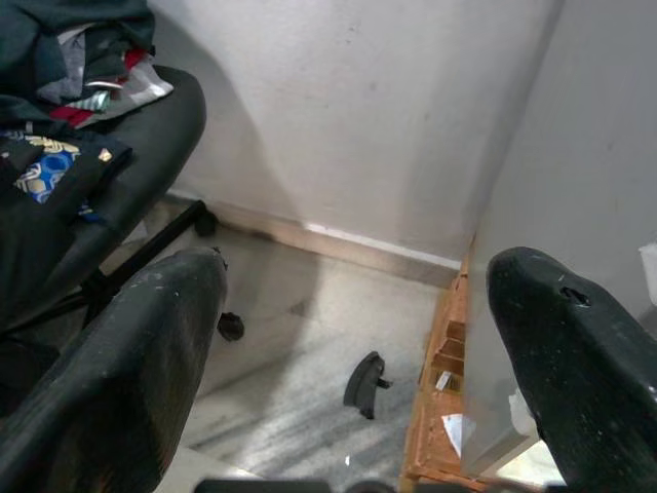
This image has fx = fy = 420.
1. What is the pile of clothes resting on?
On a chair
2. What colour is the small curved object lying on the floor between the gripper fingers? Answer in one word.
Black
3. Which is closer to where the photo was taken from, point <458, 88> or point <195, 303>?
point <195, 303>
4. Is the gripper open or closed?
The gripper is open, with its two fingers wide apart.
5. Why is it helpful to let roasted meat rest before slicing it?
Resting helps the meat keep more of its juices when it is cut.
